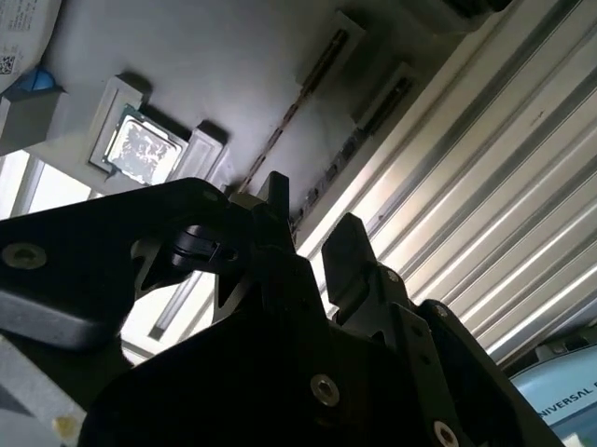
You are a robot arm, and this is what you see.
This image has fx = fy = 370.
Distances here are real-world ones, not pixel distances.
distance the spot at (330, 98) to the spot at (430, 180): 79mm.
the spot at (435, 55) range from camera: 185mm.
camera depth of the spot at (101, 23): 182mm.
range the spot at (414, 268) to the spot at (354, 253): 136mm.
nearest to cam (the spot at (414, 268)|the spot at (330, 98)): The spot at (330, 98).
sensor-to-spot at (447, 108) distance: 202mm.
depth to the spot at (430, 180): 221mm.
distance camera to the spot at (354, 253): 130mm.
